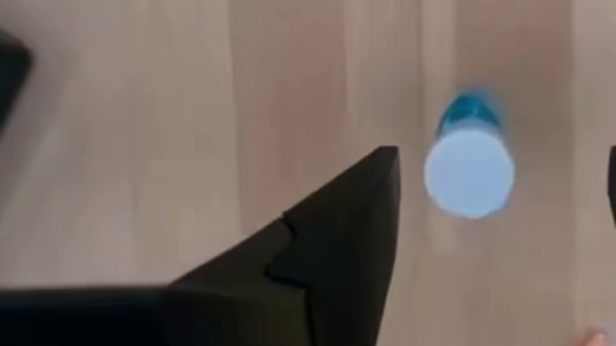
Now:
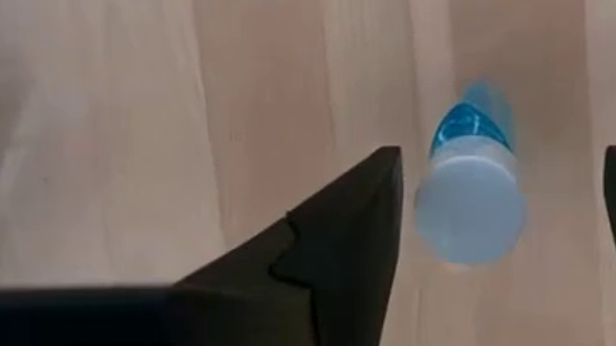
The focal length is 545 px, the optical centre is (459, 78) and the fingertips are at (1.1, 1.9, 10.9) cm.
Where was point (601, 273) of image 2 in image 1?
[577, 255]
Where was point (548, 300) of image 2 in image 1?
[528, 279]
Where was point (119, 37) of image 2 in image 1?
[160, 27]
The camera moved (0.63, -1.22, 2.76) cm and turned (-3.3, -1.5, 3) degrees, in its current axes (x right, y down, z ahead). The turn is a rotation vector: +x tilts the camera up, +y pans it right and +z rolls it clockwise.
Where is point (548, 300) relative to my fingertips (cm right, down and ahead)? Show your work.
Same point in image 1: (528, 279)
Lens distortion: small
With the camera's turn undone = (528, 279) rotated by (3.3, 1.5, -3) degrees = (551, 241)
Shift in y = 241 - 300 = -59 px
Pixels from centre = 241 - 78 = 163 px
Depth = (focal length · move down - pixels from centre · move ahead) / shift = (545 · (-1.22) - 163 · 2.76) / (-59) = (-664.9 - 449.88) / (-59) = -1114.78 / (-59) = 18.9 cm
Right of the camera = (x - centre x) · depth / focal length = (548 - 459) · 18.9 / 545 = 3.1 cm
Down from the camera = (y - centre y) · depth / focal length = (300 - 78) · 18.9 / 545 = 7.7 cm
From the fingertips = (right, down, depth) - fingertips = (3.1, 7.7, 18.9) - (1.1, 1.9, 10.9) = (2.0, 5.8, 8.0) cm
If I closed now, would that point be between the fingertips? no
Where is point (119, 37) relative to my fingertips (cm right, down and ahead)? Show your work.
Same point in image 1: (160, 27)
Lens distortion: small
With the camera's turn undone = (160, 27) rotated by (3.3, 1.5, -3) degrees = (173, 11)
Shift in x = 173 - 119 = 54 px
Pixels from centre = 173 - 459 = -286 px
Depth = (focal length · move right - pixels from centre · move ahead) / shift = (545 · 0.63 - (-286) · 2.76) / 54 = (343.35 - (-789.36)) / 54 = 1132.71 / 54 = 21.0 cm
Right of the camera ≈ -13.3 cm
Down from the camera ≈ -1.6 cm
From the fingertips = (right, down, depth) - fingertips = (-13.3, -1.6, 21.0) - (1.1, 1.9, 10.9) = (-14.4, -3.5, 10.1) cm
If I closed now, would that point be between the fingertips? no
